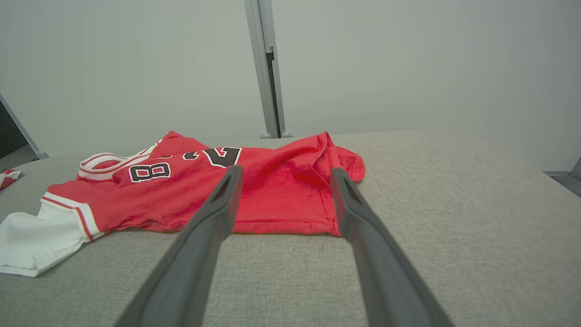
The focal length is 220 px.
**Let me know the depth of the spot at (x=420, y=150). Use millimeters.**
349

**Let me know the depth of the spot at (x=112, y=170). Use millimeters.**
336

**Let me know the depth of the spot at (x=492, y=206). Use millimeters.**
236

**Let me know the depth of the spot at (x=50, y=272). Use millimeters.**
213

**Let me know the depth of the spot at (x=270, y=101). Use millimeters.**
696

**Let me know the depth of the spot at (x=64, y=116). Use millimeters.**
778

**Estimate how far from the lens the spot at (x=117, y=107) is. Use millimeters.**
743

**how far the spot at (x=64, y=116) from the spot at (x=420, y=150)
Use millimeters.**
1132

